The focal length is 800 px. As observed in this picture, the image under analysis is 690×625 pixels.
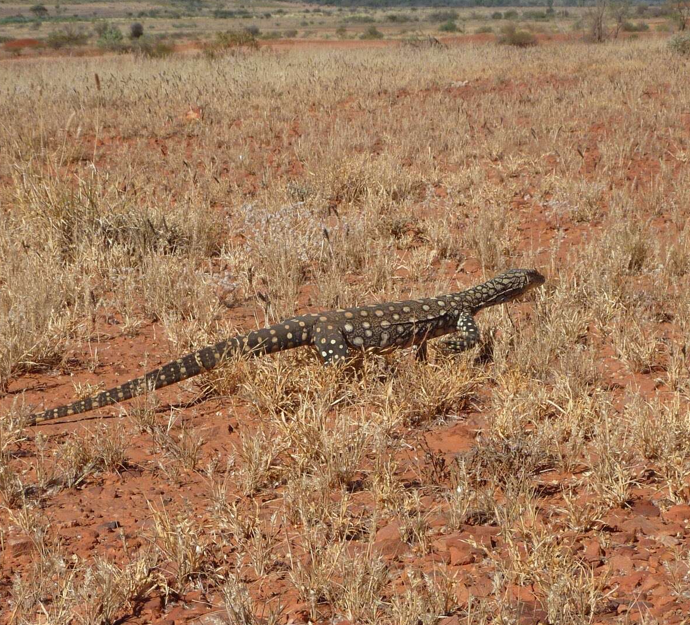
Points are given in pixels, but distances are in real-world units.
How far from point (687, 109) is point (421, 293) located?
9111mm

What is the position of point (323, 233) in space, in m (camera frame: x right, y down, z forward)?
(-0.23, -0.85, 8.62)

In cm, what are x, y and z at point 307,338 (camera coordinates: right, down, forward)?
(-27, 19, 584)

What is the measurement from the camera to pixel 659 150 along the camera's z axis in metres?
11.9

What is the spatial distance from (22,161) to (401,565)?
9.14 metres

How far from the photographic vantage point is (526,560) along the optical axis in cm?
346

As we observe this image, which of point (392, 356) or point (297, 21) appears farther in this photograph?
point (297, 21)

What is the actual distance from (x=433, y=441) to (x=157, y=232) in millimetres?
4896

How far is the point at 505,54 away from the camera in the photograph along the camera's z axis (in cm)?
2417

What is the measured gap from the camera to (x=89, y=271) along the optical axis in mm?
7965

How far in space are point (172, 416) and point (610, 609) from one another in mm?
2812

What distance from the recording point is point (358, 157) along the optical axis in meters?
11.8

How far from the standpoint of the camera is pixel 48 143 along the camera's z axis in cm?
1266

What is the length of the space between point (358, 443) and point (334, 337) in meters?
1.40

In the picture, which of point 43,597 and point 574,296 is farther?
point 574,296

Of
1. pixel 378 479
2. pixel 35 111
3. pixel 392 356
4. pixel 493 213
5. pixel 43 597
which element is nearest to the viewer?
pixel 43 597

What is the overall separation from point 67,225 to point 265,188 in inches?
125

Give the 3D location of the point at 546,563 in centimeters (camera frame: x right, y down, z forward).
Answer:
(86, 107, 342)

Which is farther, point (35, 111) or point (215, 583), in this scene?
point (35, 111)

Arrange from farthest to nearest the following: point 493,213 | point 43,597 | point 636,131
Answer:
point 636,131
point 493,213
point 43,597

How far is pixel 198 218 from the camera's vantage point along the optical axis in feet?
29.9

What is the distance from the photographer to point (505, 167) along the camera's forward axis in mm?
11582

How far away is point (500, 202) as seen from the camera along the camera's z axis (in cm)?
1027
